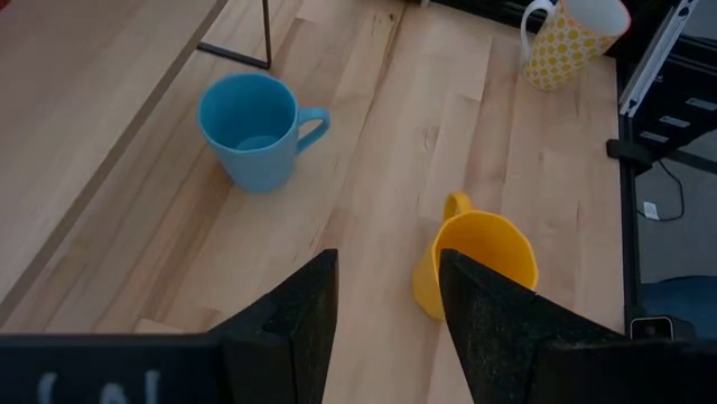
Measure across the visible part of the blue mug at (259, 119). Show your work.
True size: about 9.1 cm
Opposite edges: (223, 164), (286, 86)
Size in the image = sqrt((286 - 223)^2 + (164 - 86)^2) = 100 px
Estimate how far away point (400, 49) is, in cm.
50.2
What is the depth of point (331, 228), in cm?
38.5
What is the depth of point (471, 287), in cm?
8.3
